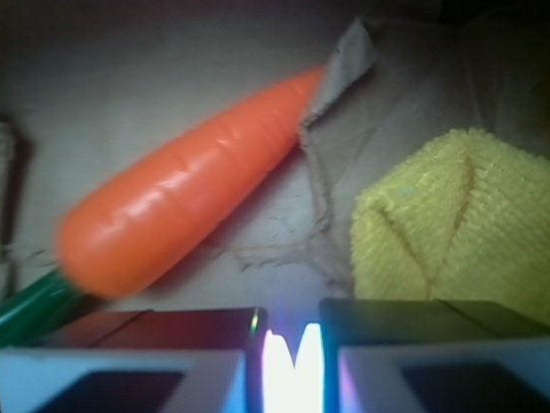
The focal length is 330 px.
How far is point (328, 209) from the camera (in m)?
0.10
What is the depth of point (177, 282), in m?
0.11
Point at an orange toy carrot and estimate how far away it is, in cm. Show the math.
Location: (133, 228)
Edges: (148, 155), (209, 233)
Apparent span = √((209 - 148)² + (233 - 155)²) = 99 px
Physical span ≈ 2.7 cm
Distance from the camera = focal length · physical span / apparent span = 330 · 2.7 / 99 = 9.0 cm
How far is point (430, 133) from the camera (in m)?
0.10
